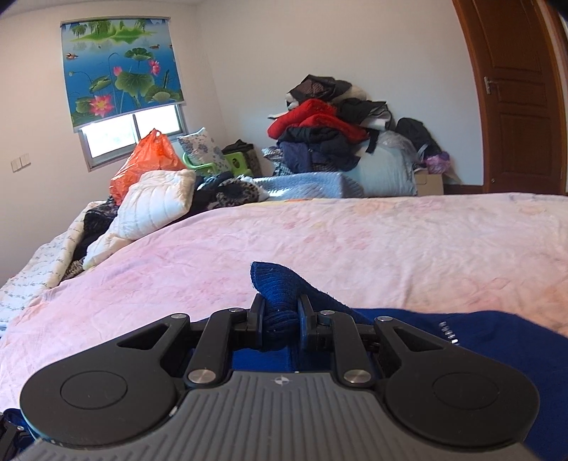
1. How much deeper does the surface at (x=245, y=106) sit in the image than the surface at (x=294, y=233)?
2.10 metres.
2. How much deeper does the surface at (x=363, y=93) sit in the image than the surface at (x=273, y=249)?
1.42 metres.
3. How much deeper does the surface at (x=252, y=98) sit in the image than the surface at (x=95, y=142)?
0.79 metres.
